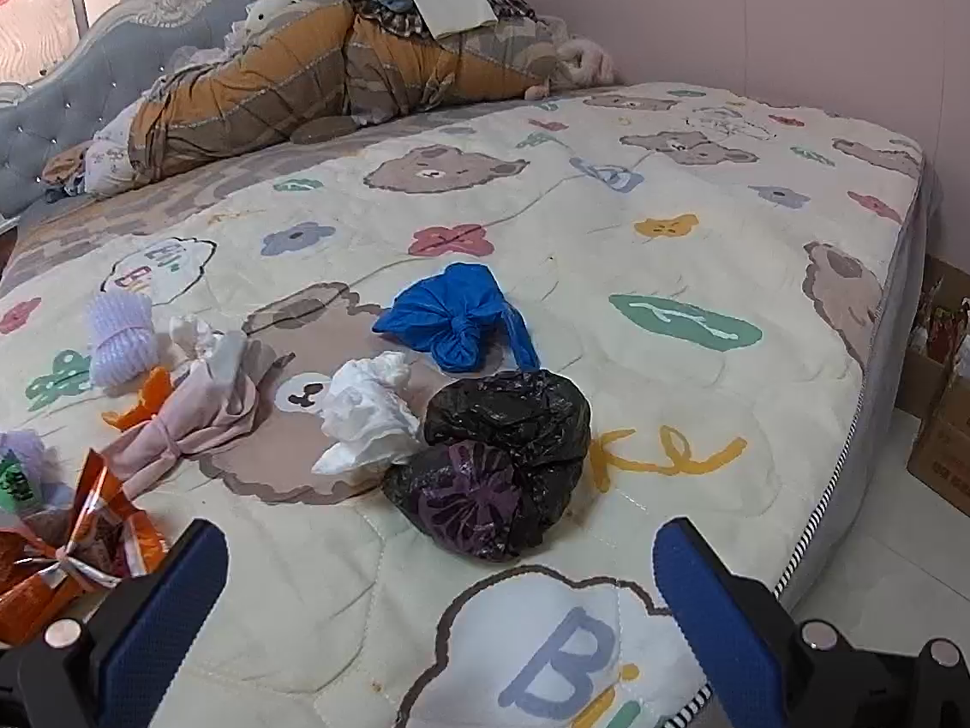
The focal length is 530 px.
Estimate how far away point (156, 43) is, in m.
1.520
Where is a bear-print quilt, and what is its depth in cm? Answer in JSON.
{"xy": [384, 722], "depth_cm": 15.7}
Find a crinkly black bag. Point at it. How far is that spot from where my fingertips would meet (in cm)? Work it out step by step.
Where the fingertips would meet: pixel (446, 517), depth ~ 12.9 cm
Crinkly black bag: pixel (498, 474), depth ~ 19.6 cm
Forward = object depth - fingertip depth = 19.6 - 12.9 = 6.7 cm
Right of the fingertips ~ 2.0 cm
Down from the fingertips ~ 0.2 cm
Distance = sqrt(forward**2 + right**2 + down**2) = sqrt(6.7**2 + 2.0**2 + 0.2**2) = 7.0 cm
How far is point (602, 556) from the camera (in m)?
0.199
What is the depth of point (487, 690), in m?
0.164
